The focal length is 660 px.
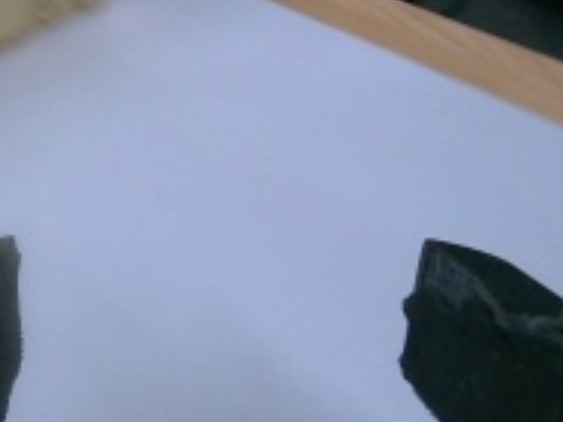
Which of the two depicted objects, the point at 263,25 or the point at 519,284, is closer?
the point at 519,284

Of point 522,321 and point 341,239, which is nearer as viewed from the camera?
point 522,321

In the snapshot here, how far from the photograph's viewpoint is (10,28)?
38.7cm

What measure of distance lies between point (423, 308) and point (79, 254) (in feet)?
0.713

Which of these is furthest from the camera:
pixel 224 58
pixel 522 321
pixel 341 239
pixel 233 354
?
pixel 224 58

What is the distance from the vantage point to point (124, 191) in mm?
322

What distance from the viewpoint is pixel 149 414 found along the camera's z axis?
9.42 inches

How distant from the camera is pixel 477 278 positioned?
0.302ft

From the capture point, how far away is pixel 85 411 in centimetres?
23.6

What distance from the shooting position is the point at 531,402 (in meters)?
0.080

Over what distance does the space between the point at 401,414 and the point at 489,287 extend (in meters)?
0.180

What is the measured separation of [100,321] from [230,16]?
0.259 metres

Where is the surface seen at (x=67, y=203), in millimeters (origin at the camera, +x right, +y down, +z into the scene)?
(-105, -4, 311)

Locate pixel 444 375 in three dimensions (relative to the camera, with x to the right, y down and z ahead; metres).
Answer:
(0.022, 0.023, 0.097)

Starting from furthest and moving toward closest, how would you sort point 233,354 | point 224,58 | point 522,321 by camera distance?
point 224,58 > point 233,354 > point 522,321

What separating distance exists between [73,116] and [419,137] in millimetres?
190

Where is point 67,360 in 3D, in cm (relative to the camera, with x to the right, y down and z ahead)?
(-8.5, 6.0, 25.0)

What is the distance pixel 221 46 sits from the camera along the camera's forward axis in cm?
42.4

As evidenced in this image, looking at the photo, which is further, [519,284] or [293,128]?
[293,128]

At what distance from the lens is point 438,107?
0.400 metres

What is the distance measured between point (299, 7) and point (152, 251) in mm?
248

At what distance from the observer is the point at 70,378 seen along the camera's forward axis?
0.245 m

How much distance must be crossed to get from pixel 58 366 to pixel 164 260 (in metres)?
0.070
